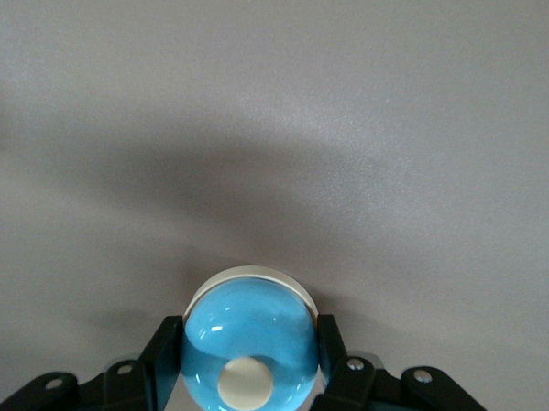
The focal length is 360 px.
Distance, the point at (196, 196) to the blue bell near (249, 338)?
About 2.5 in.
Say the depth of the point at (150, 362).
About 4.7 in.
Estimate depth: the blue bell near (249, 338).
About 5.1 in.
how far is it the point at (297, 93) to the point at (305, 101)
About 0.2 in.
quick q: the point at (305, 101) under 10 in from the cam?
Yes.
